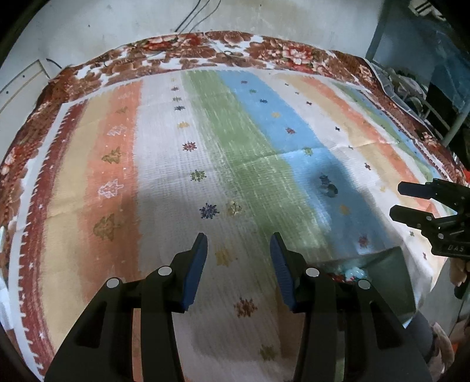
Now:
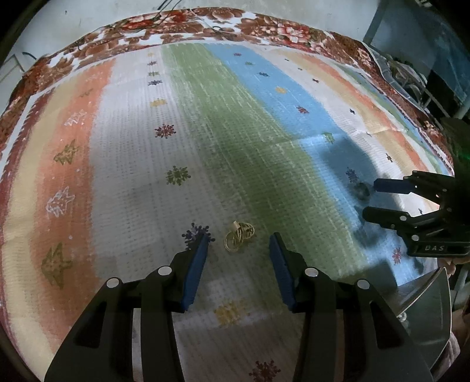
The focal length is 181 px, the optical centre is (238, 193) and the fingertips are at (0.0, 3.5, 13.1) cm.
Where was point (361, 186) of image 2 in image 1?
[330, 186]
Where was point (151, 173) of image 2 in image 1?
[180, 174]
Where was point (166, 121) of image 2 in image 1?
[189, 139]
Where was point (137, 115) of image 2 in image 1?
[168, 133]
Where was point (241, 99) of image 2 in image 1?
[243, 123]
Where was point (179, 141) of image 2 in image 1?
[199, 153]
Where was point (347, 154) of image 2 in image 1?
[323, 164]
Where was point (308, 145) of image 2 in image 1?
[289, 157]
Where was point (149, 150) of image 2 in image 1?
[179, 158]
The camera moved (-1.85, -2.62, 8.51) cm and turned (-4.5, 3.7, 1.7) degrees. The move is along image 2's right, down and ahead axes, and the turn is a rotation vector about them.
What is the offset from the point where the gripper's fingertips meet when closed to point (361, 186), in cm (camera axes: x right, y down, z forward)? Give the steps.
Same point in image 1: (330, 186)
Lens distortion: too large to triangulate
Estimated depth ≈ 18.4 cm
Right of the camera ≈ 15.1 cm
Down from the camera ≈ -0.9 cm
Offset = (right, down, depth) - fingertips = (15.1, -0.9, 18.4) - (0.0, 3.5, 13.1) = (15.1, -4.4, 5.3) cm
Is that point where the fingertips would close? no
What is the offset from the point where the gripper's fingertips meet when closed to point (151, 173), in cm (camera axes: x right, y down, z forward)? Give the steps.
Same point in image 1: (180, 174)
Lens distortion: too large to triangulate
Estimated depth ≈ 14.6 cm
Right of the camera ≈ -7.7 cm
Down from the camera ≈ -1.8 cm
Offset = (right, down, depth) - fingertips = (-7.7, -1.8, 14.6) - (0.0, 3.5, 13.1) = (-7.7, -5.3, 1.5) cm
Is that point where the fingertips would close? no
